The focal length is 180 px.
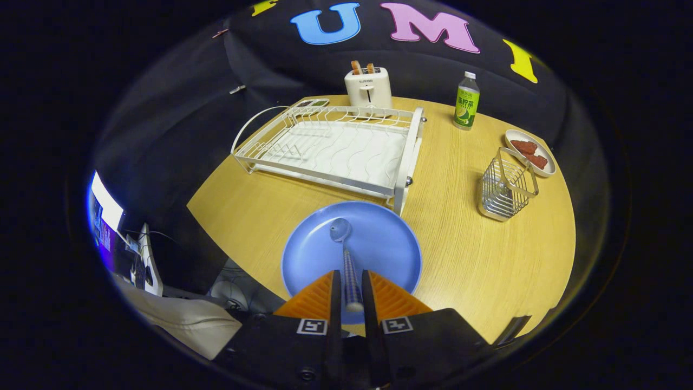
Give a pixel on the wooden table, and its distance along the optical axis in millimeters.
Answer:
(476,259), 212 millimeters

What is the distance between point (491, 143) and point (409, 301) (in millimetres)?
519

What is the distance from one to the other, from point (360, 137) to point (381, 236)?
29.6 cm

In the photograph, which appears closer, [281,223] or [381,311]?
[381,311]

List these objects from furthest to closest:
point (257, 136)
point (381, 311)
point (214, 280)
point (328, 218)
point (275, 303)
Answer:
point (214, 280) → point (275, 303) → point (257, 136) → point (328, 218) → point (381, 311)

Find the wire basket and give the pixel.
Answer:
(507,189)

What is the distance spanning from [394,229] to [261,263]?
0.230 metres

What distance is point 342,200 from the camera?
0.310m

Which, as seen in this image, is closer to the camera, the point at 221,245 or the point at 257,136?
the point at 221,245

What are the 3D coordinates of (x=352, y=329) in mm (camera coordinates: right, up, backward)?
(1, -205, -188)

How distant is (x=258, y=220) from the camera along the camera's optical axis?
319 mm

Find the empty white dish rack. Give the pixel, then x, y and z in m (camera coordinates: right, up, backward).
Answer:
(335,145), at (-0.039, 0.157, -0.412)

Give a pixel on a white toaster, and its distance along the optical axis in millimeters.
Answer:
[368, 86], 360 millimeters

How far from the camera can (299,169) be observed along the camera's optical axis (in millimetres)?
290

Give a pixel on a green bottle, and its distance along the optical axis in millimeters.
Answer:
(465, 103), 323 millimeters

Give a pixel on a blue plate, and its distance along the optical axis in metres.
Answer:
(312, 257), 0.245 metres

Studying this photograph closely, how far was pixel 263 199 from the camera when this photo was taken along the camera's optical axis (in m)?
0.351

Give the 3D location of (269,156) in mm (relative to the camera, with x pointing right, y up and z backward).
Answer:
(-230, 145, -442)

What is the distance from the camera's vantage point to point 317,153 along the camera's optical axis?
405mm

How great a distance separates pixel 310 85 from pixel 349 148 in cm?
63.6

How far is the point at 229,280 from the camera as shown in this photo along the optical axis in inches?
36.30

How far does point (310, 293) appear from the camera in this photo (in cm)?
10.2

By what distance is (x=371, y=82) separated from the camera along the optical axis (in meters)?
0.350
